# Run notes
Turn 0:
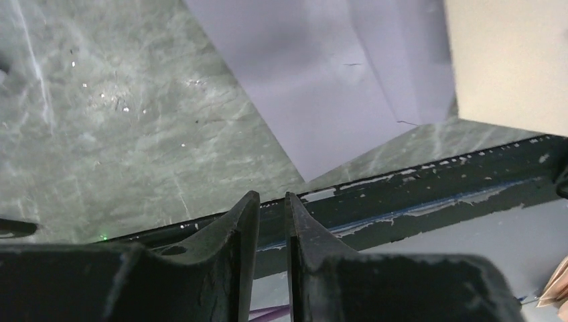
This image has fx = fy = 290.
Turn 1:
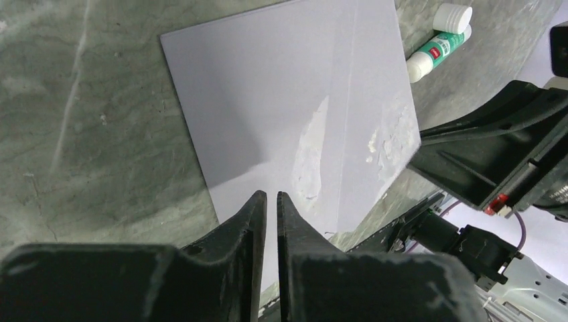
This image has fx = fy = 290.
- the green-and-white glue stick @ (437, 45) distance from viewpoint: 22.7 centimeters.
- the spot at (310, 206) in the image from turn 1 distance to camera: 23.7 centimeters.
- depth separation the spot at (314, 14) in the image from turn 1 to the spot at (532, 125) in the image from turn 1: 6.2 centimeters.
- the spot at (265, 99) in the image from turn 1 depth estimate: 15.0 centimeters.
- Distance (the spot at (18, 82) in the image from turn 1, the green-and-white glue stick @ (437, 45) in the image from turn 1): 25.5 centimeters.
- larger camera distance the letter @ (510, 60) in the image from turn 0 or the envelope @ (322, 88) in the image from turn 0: The envelope.
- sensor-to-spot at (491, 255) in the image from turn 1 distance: 43.9 centimeters.
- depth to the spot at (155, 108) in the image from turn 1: 11.5 centimeters.
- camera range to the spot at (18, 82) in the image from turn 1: 8.4 centimeters.
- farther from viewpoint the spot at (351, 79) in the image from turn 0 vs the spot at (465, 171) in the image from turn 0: The spot at (465, 171) in the image from turn 0.
